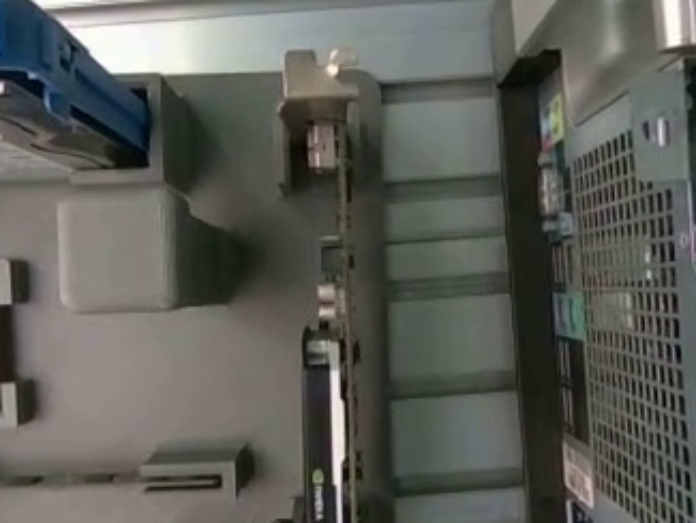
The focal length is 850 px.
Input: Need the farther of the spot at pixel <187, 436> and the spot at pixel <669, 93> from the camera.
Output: spot at pixel <187, 436>
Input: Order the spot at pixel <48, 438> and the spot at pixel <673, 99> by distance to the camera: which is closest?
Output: spot at pixel <673, 99>
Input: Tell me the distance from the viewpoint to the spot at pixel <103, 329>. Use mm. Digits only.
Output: 338
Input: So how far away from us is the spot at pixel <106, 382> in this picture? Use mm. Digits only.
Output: 337
